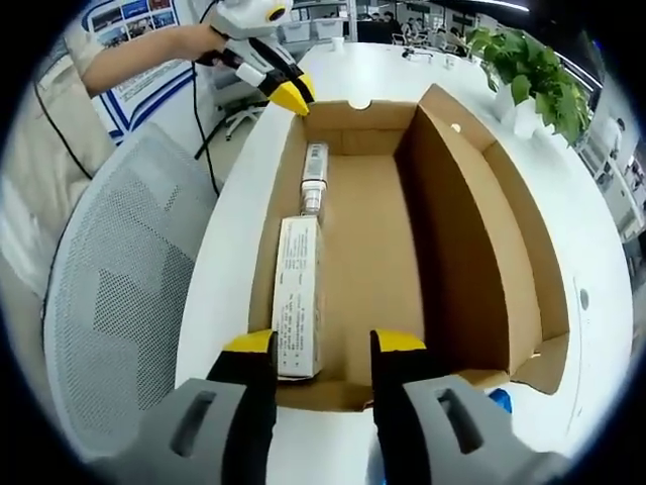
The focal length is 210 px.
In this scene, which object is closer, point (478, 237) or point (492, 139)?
point (478, 237)

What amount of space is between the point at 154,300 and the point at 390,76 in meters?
0.78

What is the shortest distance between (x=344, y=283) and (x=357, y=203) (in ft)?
0.32

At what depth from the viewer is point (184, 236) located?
0.25 m

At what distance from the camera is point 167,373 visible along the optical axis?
0.594ft

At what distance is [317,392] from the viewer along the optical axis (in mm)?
108

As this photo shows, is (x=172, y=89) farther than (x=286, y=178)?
Yes

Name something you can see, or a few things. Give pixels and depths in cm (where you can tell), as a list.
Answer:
- silvery tube (314, 177): 23.3 cm
- potted plant (530, 71)
- grey mesh chair (121, 303)
- white printed carton (298, 298): 13.4 cm

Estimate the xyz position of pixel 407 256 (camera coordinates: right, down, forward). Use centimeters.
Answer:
(8.5, 1.8, 20.5)

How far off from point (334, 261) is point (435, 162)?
14.7cm

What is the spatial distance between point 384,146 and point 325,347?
0.850 feet

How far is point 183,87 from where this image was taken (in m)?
1.20

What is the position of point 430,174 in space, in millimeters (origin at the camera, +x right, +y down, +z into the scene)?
(114, -69, 201)

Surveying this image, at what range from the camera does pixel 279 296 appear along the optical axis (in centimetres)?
13.6

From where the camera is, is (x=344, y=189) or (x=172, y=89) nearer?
(x=344, y=189)

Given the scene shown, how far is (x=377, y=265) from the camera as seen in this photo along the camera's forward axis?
8.05 inches

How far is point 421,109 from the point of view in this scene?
0.20 metres

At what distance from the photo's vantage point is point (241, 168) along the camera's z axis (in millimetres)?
306
